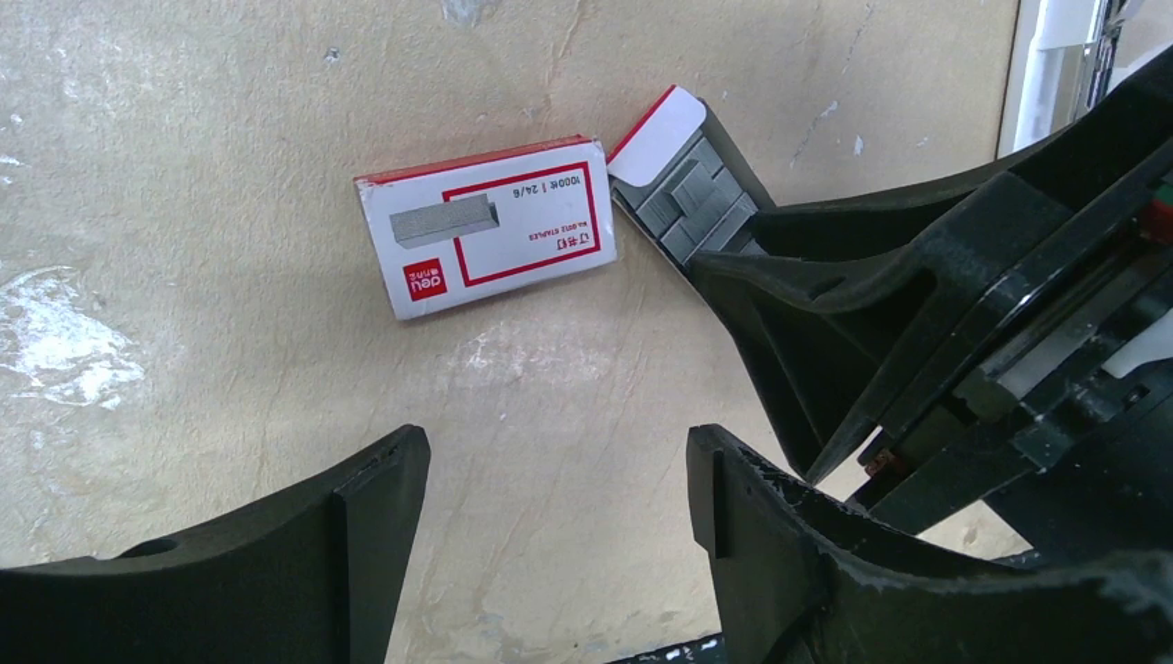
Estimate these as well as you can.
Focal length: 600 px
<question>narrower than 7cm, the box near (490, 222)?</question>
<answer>Yes.</answer>
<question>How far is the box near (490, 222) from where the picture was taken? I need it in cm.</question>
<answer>About 16.5cm.</answer>
